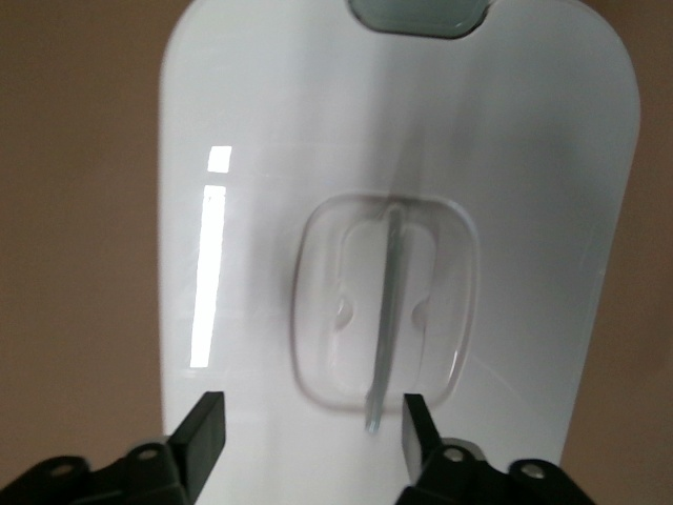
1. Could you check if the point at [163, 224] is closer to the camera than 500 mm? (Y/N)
Y.
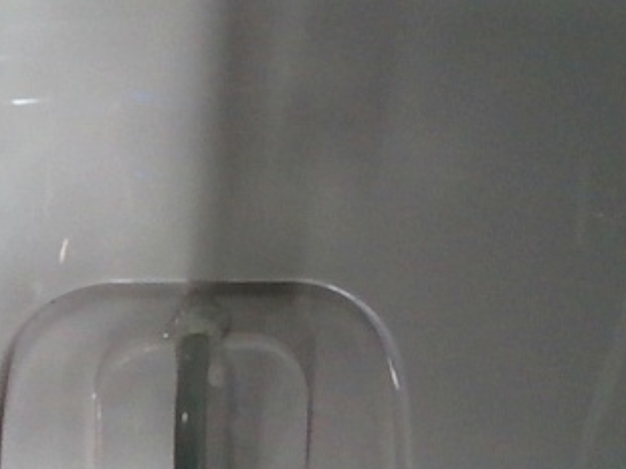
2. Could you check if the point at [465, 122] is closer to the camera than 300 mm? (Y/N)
Y.
